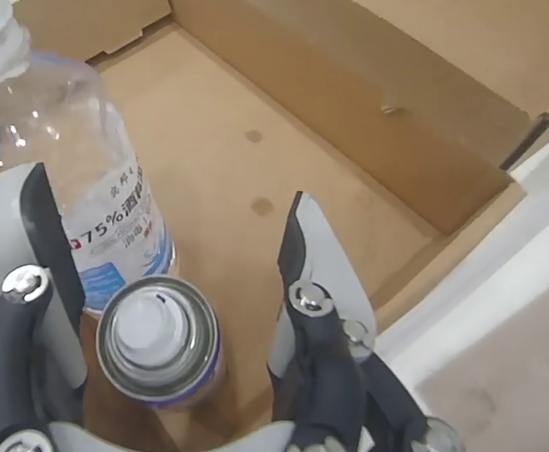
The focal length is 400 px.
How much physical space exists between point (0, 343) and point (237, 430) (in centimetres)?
16.4

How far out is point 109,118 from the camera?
0.123 m

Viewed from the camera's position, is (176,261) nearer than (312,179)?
Yes

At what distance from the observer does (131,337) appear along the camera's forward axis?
118 mm

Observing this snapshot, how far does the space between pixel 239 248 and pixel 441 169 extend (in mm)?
119

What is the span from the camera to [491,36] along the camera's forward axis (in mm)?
351

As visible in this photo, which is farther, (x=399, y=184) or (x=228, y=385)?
(x=399, y=184)

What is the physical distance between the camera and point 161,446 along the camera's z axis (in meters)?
0.202

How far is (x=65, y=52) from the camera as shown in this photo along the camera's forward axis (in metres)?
0.286

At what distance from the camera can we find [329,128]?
0.282 meters

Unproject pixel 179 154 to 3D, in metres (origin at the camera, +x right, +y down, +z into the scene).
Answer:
(-0.067, -0.051, 0.280)

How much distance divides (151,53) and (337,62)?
167 millimetres

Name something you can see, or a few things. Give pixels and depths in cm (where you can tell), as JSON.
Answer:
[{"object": "clear bottle", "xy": [34, 140]}, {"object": "spray can", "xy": [158, 351], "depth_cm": 12.4}]

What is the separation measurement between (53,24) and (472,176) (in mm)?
299

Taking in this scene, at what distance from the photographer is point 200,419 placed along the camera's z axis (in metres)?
0.211

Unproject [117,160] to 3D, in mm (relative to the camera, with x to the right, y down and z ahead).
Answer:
(-52, -22, 128)

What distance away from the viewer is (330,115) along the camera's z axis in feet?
0.899

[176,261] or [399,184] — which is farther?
[399,184]
